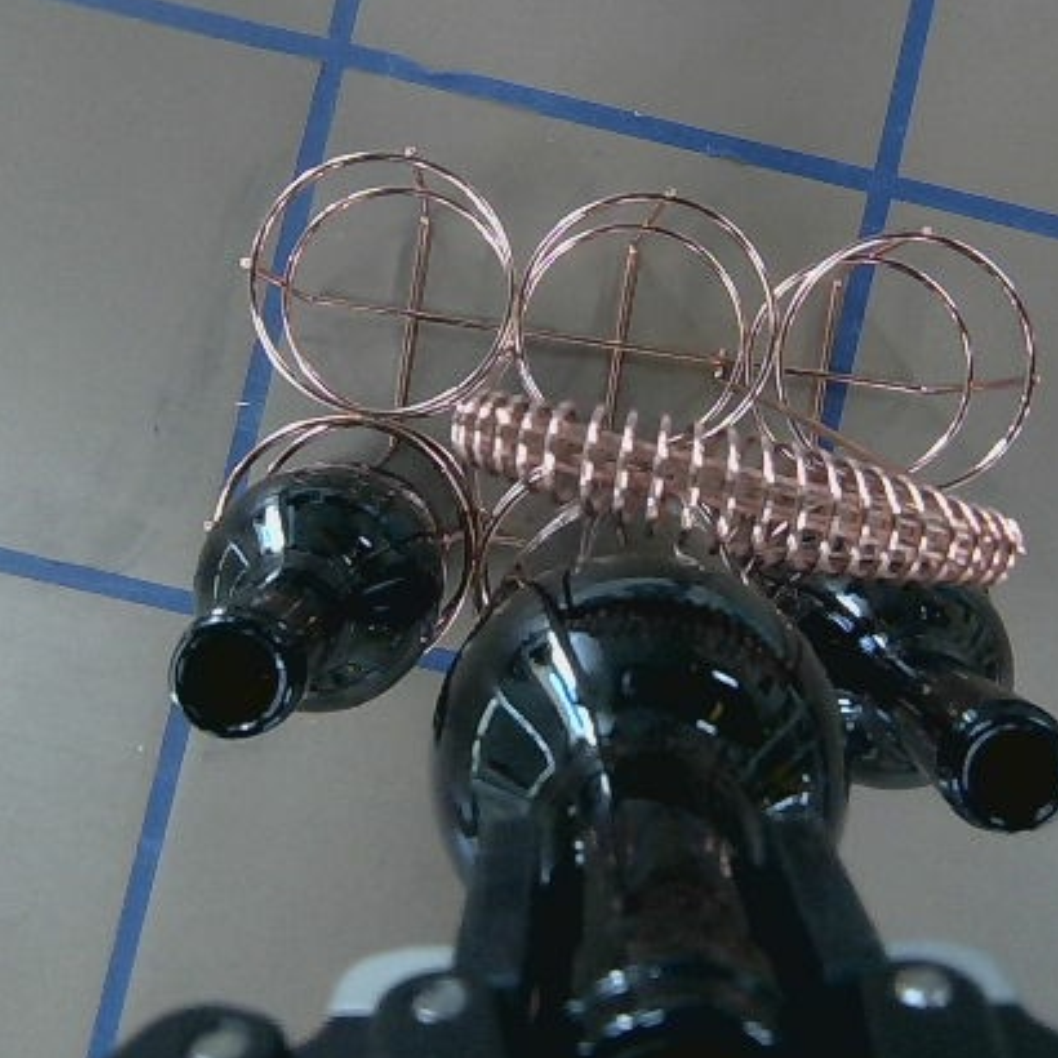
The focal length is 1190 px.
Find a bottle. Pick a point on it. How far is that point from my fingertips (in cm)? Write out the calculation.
Where the fingertips would meet: pixel (650, 892), depth ≈ 16.0 cm
Bottle: pixel (323, 574), depth ≈ 30.9 cm
Ahead = object depth − fingertip depth = 30.9 − 16.0 = 14.9 cm
Right of the fingertips ≈ -7.5 cm
Down from the fingertips ≈ -2.6 cm
Total distance = √(ahead² + right² + down²) = √(14.9² + (-7.5)² + (-2.6)²) = 16.9 cm
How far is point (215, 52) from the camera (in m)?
0.495
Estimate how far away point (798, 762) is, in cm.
19.1
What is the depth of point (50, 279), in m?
0.496
